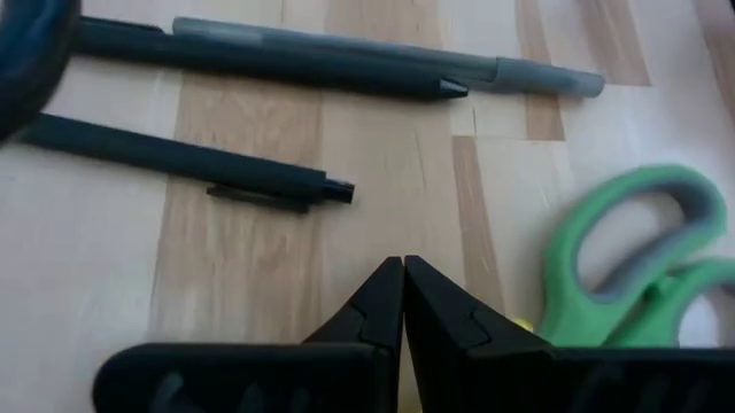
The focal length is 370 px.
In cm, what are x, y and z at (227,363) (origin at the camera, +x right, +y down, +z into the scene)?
(-1.3, 1.4, 3.4)

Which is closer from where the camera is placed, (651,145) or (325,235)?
(325,235)

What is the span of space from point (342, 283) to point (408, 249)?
0.072 feet

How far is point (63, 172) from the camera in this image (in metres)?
0.103

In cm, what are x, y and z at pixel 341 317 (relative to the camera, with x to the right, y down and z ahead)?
(-0.5, 2.0, 6.9)

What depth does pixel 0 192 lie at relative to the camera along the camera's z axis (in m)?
0.100

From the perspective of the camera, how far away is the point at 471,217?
0.382ft

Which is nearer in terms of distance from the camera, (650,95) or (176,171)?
(176,171)

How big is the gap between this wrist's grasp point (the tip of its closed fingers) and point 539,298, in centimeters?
4.2

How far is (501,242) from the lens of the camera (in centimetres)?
11.5

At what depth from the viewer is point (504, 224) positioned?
11.7 centimetres

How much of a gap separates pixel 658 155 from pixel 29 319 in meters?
0.200

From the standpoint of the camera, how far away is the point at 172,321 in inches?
3.82

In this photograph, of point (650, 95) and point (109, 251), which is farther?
point (650, 95)

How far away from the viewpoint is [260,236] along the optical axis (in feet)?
0.348

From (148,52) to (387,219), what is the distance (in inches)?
3.51

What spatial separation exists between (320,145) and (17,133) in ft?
0.277

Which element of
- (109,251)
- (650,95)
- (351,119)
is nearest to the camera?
(109,251)

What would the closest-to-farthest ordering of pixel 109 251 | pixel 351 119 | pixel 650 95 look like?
pixel 109 251 → pixel 351 119 → pixel 650 95

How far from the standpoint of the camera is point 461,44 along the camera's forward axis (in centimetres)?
13.4

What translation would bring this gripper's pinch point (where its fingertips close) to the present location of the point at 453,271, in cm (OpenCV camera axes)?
(1.5, -0.1, 0.1)

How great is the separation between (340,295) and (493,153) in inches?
2.69

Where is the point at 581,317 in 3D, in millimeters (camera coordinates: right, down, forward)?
(60, 30, 104)

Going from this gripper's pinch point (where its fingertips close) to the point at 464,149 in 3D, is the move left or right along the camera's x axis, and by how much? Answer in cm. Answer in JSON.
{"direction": "right", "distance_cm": 2.1}

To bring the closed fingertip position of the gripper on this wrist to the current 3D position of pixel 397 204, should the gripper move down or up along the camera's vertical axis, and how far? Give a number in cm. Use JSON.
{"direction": "up", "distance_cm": 2.1}

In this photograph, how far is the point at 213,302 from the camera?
0.327 feet
